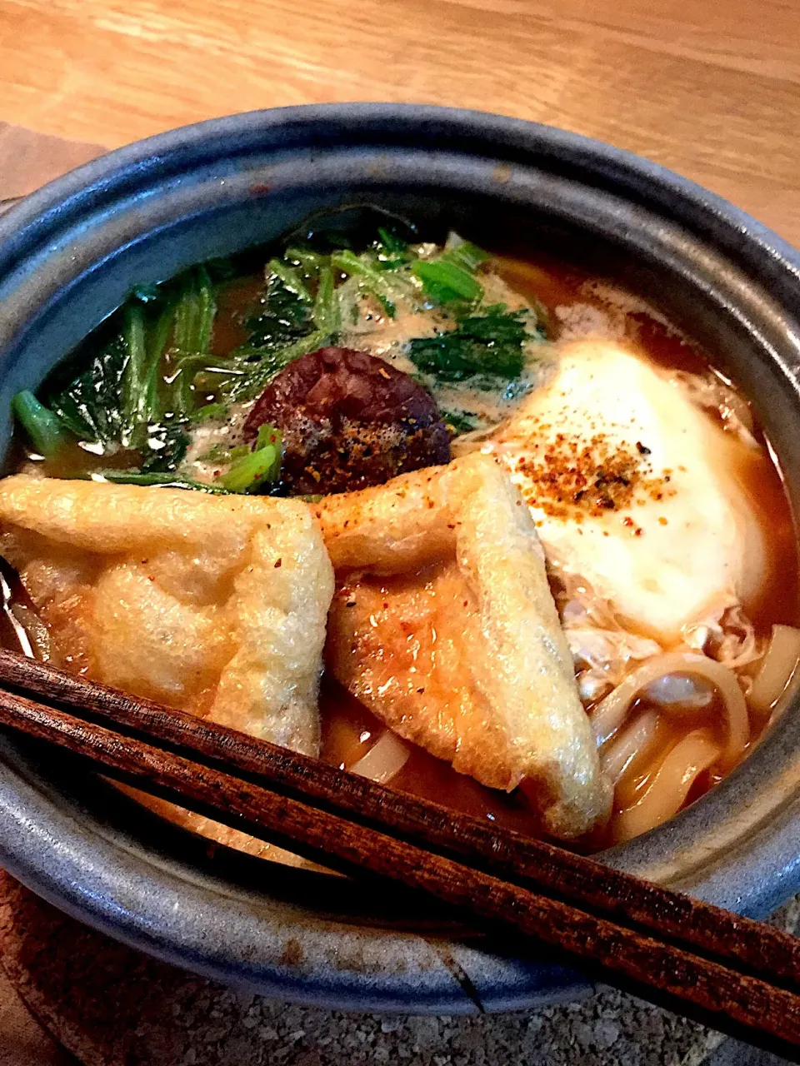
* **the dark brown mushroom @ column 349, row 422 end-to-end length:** 0.041 meters
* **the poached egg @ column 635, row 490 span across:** 0.062 meters
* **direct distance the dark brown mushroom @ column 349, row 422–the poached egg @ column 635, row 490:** 0.062 meters
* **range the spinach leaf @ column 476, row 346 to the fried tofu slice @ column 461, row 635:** 0.091 meters
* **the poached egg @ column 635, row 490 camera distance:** 0.255 meters
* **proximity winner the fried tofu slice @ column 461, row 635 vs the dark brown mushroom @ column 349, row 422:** the fried tofu slice
